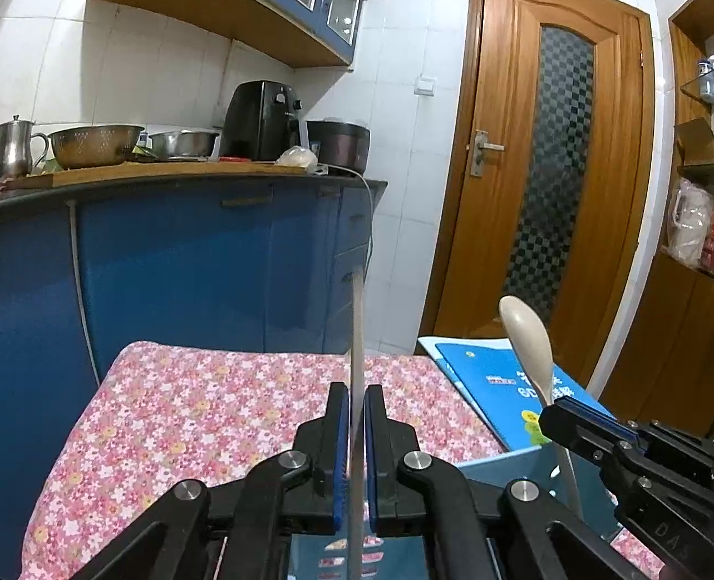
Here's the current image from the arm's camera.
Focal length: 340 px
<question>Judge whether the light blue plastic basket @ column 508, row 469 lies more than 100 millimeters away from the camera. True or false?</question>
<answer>True.</answer>
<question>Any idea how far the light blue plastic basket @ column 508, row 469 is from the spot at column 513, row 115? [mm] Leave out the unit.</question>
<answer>1312</answer>
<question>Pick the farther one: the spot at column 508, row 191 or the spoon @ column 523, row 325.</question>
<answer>spot at column 508, row 191</answer>
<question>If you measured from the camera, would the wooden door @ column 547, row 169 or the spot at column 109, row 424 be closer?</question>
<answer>spot at column 109, row 424</answer>
